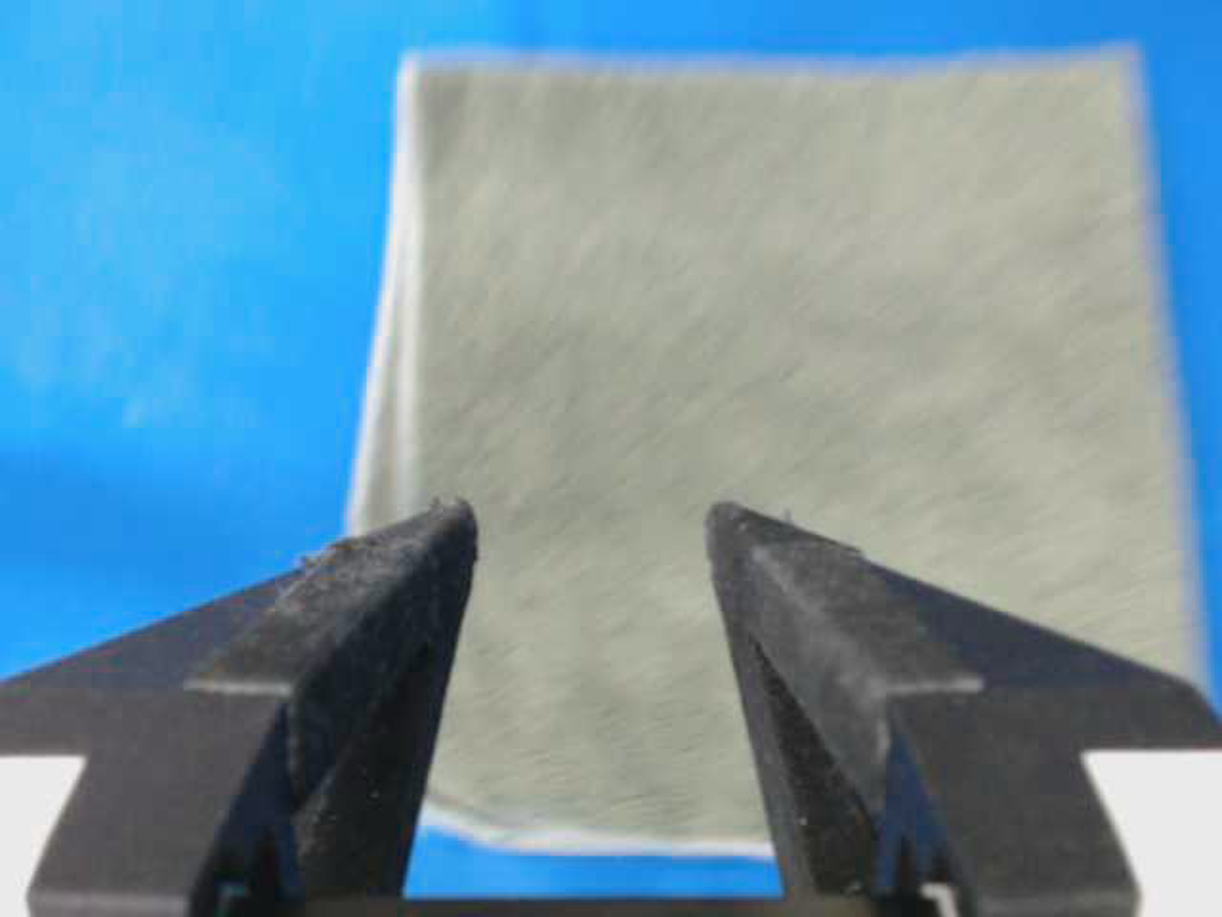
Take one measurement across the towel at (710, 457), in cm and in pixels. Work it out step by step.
Real span ≈ 24.8 cm
Edges: (355, 462), (1180, 452)
Span in pixels = √((1180 − 355)² + (462 − 452)²) = 825 px
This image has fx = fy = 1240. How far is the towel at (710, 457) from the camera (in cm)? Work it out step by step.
Distance from the camera = focal length × real span ÷ span in pixels = 1240 × 24.8 ÷ 825 = 37.3 cm
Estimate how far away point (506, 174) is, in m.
0.399
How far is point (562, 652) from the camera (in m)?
0.352
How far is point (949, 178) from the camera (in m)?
0.402
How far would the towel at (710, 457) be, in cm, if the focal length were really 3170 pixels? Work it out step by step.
Distance from the camera = focal length × real span ÷ span in pixels = 3170 × 24.8 ÷ 825 = 95.3 cm
